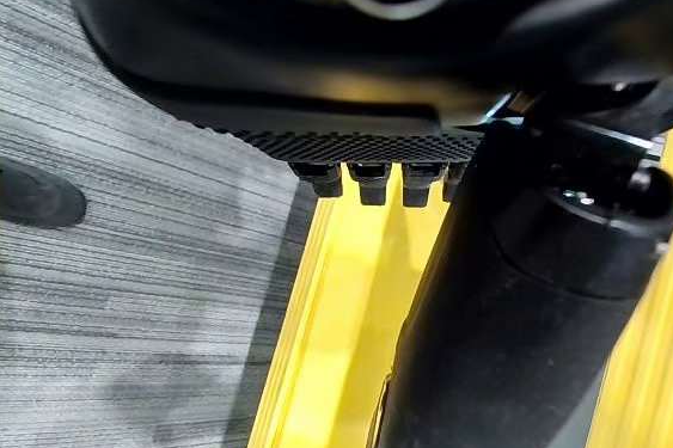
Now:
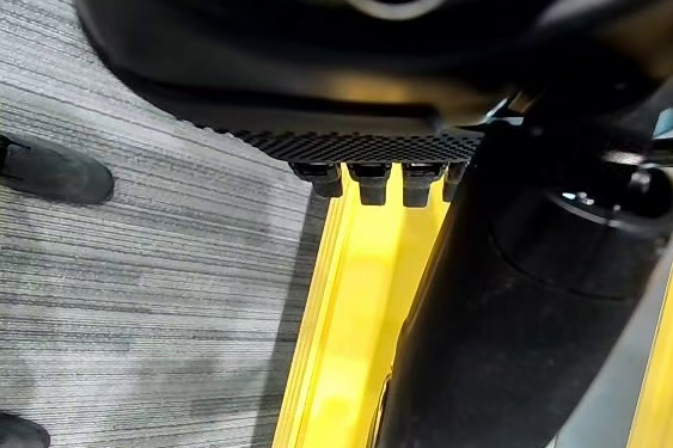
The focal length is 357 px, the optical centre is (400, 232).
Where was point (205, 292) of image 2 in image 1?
[174, 315]
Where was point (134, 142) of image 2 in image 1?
[110, 165]
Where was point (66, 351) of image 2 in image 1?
[26, 377]
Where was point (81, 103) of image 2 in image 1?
[57, 125]
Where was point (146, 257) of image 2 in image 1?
[115, 280]
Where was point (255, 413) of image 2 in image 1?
[220, 438]
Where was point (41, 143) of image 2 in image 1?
[13, 166]
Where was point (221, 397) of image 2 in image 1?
[186, 422]
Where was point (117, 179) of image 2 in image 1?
[90, 202]
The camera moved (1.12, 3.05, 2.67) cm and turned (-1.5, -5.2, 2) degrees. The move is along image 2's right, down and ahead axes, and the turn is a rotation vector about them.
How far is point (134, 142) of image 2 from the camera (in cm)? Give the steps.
In image 1: (110, 165)
Lens distortion: small
Corrected for the turn = (110, 165) rotated by (1.5, 5.2, -2) degrees = (157, 169)
Parallax in y = 169 - 142 = 27 px
Pixels from centre = 169 - 232 = -63 px
Depth = (focal length * move down - pixels from centre * move ahead) / parallax = (357 * 3.05 - (-63) * 2.67) / 27 = (1088.85 - (-168.21)) / 27 = 1257.06 / 27 = 46.6 cm
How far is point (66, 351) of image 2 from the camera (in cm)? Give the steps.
In image 1: (26, 377)
Lens distortion: too large to triangulate
Estimated depth: about 45.7 cm
